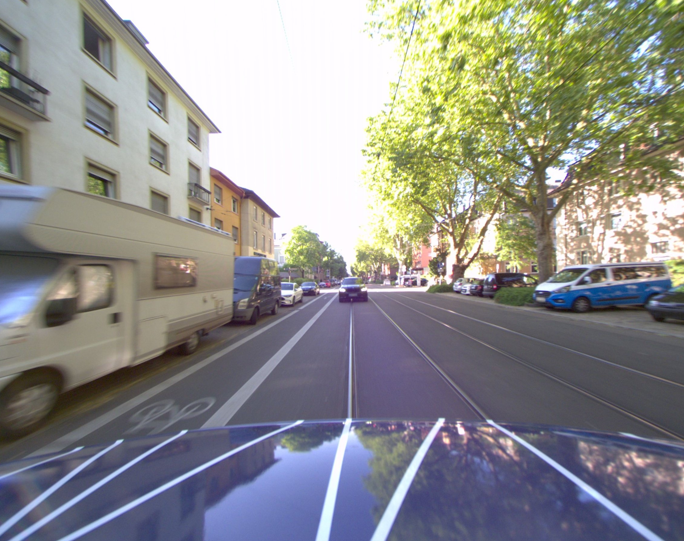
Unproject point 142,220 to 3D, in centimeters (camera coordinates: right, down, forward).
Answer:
(-317, -79, 449)

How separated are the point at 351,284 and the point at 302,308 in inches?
186

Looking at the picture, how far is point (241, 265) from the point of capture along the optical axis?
11.3m

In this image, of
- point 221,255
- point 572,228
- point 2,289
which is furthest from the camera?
point 572,228

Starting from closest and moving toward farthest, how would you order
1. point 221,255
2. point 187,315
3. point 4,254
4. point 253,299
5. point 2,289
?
1. point 4,254
2. point 2,289
3. point 187,315
4. point 221,255
5. point 253,299

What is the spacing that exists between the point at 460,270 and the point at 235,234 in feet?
73.5

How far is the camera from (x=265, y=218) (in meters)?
32.5

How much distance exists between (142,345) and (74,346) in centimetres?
105

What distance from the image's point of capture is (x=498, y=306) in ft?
50.4

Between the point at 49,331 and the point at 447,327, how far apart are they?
909 centimetres

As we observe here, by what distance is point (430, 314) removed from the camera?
1214 centimetres

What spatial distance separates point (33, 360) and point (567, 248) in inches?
1440

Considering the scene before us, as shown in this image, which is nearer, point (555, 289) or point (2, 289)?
point (2, 289)

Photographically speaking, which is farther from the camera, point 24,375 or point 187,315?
point 187,315

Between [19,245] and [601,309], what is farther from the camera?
[601,309]

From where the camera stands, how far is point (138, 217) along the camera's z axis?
4.42 metres

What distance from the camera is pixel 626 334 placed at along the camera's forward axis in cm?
792

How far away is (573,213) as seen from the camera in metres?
27.2

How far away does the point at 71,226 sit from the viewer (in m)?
3.37

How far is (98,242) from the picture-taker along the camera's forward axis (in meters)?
3.71

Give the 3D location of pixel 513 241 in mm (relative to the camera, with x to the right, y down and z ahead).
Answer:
(22235, -3738, 34979)

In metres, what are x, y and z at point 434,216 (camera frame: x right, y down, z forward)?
(10.26, -5.93, 30.34)

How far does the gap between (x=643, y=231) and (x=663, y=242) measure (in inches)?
66.9
